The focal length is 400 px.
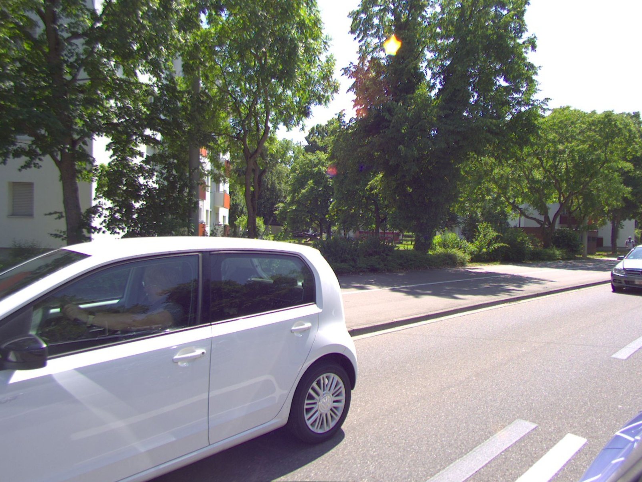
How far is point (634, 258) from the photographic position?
1297 cm

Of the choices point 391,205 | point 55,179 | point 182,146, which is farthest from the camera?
point 391,205

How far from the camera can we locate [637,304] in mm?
9580

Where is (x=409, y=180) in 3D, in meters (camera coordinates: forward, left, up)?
(18.06, -3.96, 2.60)

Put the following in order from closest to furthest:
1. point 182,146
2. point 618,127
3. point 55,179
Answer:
1. point 182,146
2. point 55,179
3. point 618,127

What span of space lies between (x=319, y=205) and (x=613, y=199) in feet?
99.6

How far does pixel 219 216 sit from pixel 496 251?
23.9 m

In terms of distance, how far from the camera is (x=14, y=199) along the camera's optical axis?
13.9 metres

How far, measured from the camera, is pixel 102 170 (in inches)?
418

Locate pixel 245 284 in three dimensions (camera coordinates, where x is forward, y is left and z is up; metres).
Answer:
(4.07, 0.78, -0.42)

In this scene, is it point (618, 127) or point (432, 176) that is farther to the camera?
point (618, 127)

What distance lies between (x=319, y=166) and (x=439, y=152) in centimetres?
3724

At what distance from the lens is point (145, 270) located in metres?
2.20

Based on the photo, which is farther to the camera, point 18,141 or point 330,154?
point 330,154

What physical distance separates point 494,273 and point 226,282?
13166 millimetres

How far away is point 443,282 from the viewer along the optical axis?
39.0 ft

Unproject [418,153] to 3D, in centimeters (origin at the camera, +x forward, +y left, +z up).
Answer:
(1416, -345, 298)

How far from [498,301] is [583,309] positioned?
5.34ft

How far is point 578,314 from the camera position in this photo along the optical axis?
26.5 feet

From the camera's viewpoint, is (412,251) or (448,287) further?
(412,251)

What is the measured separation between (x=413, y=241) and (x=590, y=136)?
1284 cm

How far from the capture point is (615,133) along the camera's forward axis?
22567mm

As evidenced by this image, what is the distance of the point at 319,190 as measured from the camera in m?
51.1
